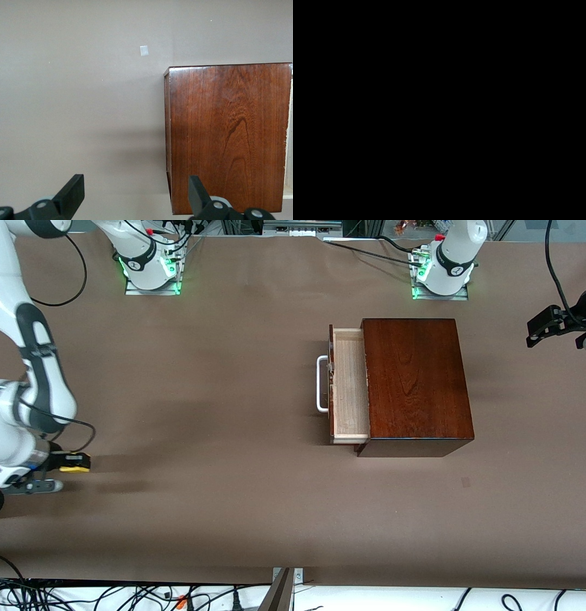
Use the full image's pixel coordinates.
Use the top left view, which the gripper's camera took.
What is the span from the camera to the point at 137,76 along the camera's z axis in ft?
1.90

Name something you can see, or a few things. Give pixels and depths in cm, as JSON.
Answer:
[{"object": "box", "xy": [228, 137], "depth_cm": 38.6}]

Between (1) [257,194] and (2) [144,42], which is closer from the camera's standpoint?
(1) [257,194]

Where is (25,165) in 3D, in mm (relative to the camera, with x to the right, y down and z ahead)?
(-439, 195, 633)

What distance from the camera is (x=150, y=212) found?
2.121ft

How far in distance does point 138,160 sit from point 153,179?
87 millimetres

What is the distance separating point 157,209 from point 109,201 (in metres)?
0.18

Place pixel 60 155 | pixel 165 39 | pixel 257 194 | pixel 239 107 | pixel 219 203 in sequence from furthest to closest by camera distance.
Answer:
pixel 60 155 > pixel 165 39 > pixel 257 194 > pixel 239 107 > pixel 219 203

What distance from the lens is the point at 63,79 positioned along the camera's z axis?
58.6cm

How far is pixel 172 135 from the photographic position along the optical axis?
388mm

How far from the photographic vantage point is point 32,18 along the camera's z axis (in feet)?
1.84

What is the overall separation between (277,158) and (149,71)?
41.2cm

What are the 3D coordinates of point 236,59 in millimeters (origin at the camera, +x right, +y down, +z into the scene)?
(284, -167, 565)

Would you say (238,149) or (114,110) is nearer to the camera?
(238,149)

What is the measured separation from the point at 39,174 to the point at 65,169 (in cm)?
10.1

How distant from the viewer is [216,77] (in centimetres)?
36.9

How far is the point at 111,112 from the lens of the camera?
1.961 feet

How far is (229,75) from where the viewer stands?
36.8cm
